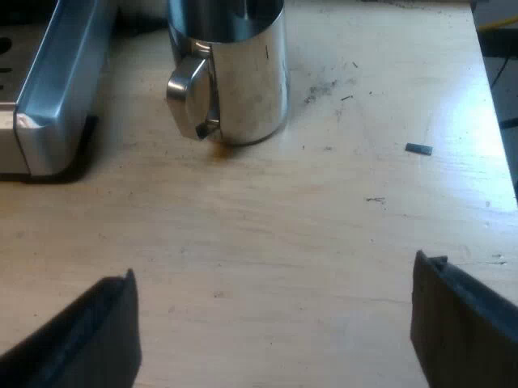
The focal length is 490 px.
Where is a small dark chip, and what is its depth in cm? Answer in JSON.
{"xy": [418, 149], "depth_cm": 34.2}
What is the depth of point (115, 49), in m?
0.41
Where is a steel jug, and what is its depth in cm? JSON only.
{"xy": [243, 73], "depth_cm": 30.4}
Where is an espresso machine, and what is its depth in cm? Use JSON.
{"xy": [57, 89], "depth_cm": 31.5}
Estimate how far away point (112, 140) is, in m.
0.36
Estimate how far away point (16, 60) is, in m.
0.32
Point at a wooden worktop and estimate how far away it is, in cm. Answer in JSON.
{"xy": [324, 218], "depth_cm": 31.2}
